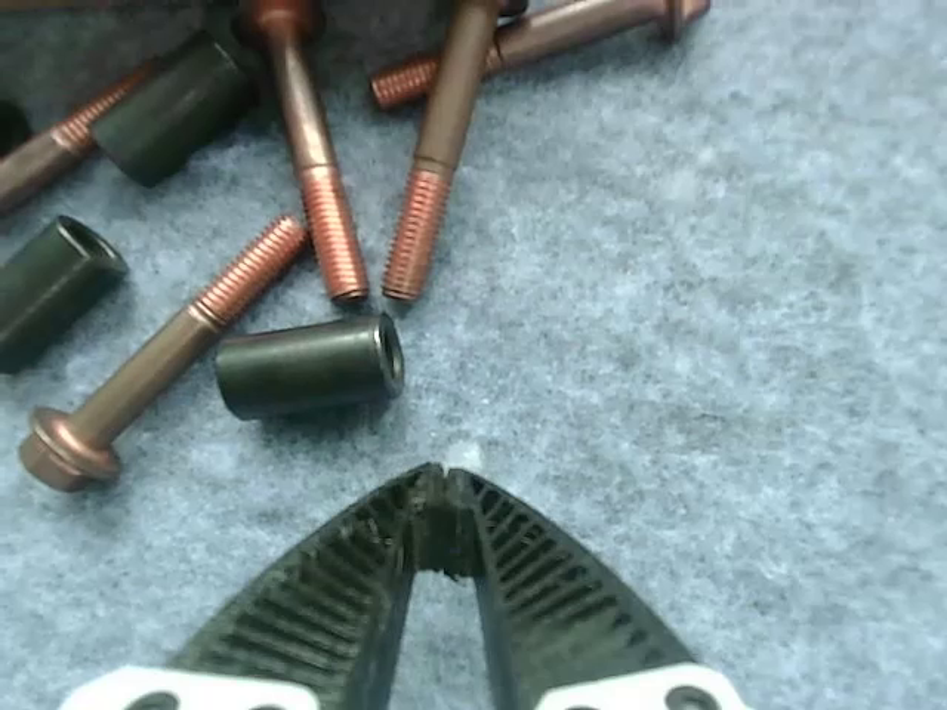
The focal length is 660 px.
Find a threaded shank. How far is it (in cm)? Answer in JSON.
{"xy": [261, 262], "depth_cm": 14.6}
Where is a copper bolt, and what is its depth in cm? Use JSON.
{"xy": [67, 451], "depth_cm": 13.7}
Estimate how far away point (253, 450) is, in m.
0.146
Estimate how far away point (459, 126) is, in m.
0.142
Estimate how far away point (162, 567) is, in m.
0.144
